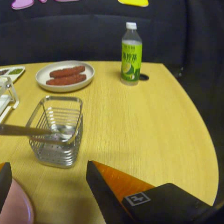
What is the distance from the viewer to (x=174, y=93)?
0.49 meters

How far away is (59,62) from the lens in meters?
0.55

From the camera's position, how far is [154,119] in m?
0.38

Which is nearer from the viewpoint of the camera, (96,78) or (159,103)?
(159,103)

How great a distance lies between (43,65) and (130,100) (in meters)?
0.43

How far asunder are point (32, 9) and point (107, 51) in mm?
427

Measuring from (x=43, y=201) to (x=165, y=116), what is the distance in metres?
0.35

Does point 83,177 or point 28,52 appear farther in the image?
point 28,52

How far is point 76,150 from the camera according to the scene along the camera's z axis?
0.879ft

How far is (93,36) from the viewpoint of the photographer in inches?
24.77

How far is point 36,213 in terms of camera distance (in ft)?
0.56

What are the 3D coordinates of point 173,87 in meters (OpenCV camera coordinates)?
(0.231, -0.092, 0.515)

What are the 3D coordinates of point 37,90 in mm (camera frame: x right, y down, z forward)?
(-235, -82, 441)

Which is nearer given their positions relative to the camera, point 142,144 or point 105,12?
point 142,144

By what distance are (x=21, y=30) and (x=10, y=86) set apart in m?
0.43

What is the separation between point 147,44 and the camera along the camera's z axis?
27.93 inches

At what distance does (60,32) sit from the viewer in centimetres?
58.3
